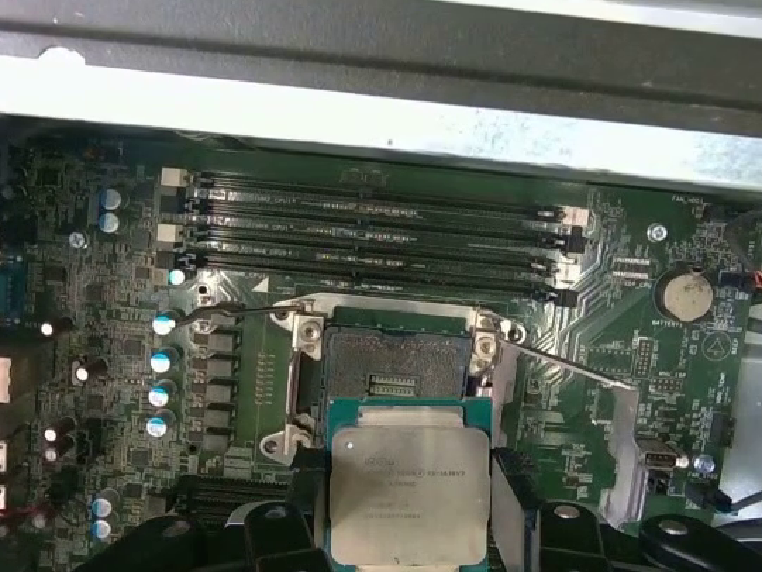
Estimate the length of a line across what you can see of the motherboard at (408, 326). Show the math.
True size ≈ 28.7 cm
Edge pixels: (52, 359), (749, 296)
Size in the image = sqrt((749 - 52)^2 + (359 - 296)^2) = 700 px
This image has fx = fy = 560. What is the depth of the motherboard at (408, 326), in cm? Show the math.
Distance from the camera = focal length * true size / size in the image = 560 * 28.7 / 700 = 23.0 cm
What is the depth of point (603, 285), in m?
0.23
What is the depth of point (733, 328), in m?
0.23
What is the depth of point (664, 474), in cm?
22.8
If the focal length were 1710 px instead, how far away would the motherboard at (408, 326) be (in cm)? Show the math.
Distance from the camera = focal length * true size / size in the image = 1710 * 28.7 / 700 = 70.1 cm
